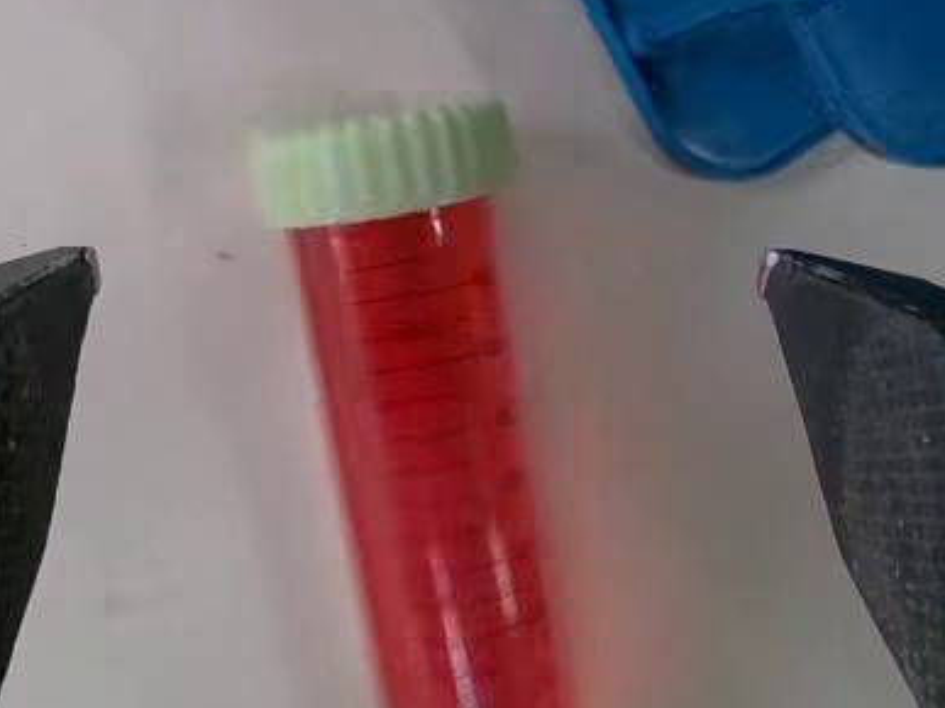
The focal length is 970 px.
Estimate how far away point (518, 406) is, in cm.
14.6
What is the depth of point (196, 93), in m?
0.136
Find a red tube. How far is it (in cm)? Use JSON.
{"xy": [401, 291], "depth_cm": 12.7}
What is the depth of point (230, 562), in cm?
13.9
